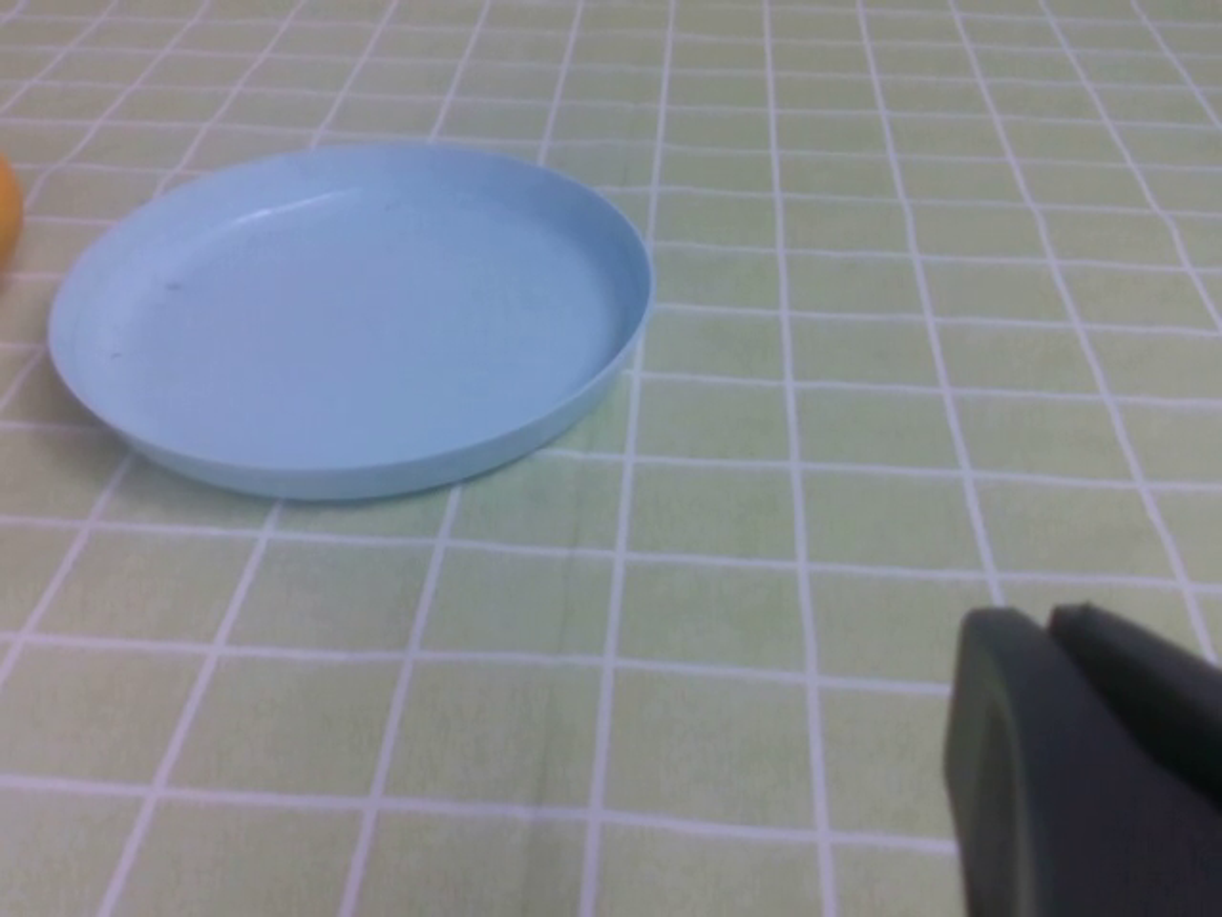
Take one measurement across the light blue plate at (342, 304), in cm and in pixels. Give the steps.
Real span ≈ 17.9 cm
Edge pixels: (48, 344), (650, 301)
Apparent span = √((650 - 48)² + (344 - 301)²) = 604 px
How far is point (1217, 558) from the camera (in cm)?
31.0
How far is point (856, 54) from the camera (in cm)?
53.5
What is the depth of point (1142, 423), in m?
0.350
